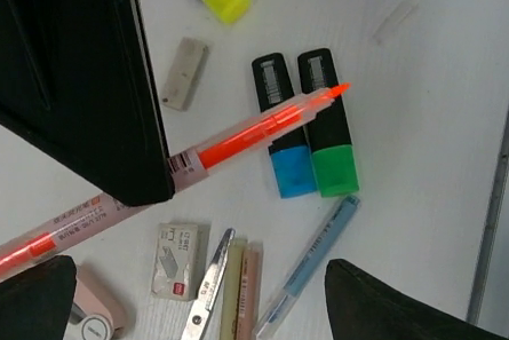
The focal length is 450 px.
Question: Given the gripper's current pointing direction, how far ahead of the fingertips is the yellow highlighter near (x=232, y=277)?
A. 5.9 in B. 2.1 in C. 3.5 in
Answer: C.

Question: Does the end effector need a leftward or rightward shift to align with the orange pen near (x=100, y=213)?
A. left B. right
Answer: A.

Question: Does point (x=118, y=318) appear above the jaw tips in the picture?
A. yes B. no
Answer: B.

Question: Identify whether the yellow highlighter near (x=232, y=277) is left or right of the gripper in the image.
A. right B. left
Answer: A.

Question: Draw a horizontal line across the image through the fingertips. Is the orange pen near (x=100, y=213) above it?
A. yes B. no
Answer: A.

